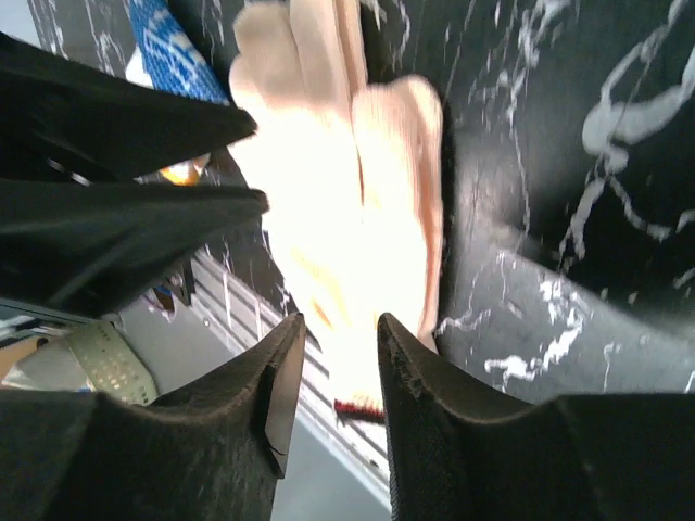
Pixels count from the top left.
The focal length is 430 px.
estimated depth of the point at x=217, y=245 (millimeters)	354
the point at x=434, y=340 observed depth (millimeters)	207
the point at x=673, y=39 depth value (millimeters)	106
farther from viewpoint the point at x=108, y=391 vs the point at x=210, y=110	point at x=108, y=391
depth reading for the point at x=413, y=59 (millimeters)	162
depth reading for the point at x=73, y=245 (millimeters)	140
